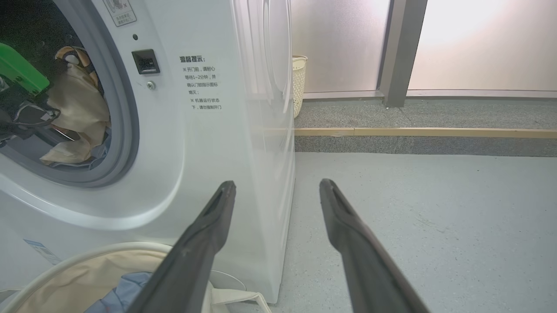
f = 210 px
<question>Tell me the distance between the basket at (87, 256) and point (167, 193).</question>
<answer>20.0cm.</answer>
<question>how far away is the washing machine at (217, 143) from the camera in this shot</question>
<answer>22.6cm.</answer>
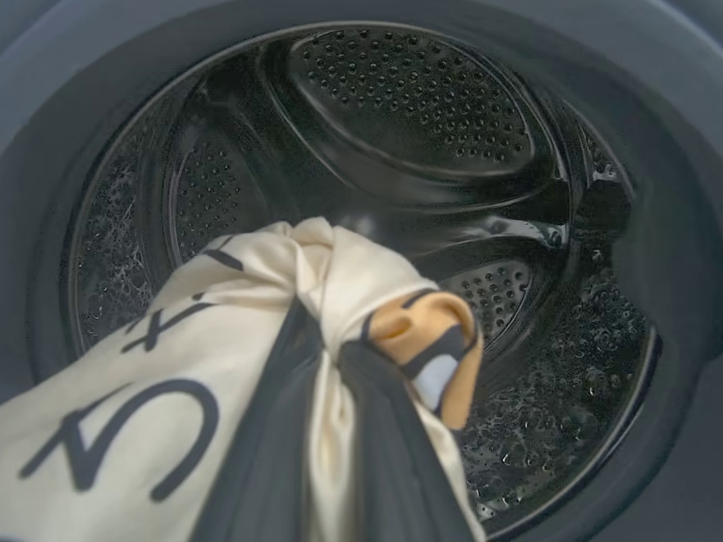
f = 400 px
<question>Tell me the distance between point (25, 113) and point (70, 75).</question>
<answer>2.0cm.</answer>
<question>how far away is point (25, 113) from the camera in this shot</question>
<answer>11.6cm.</answer>
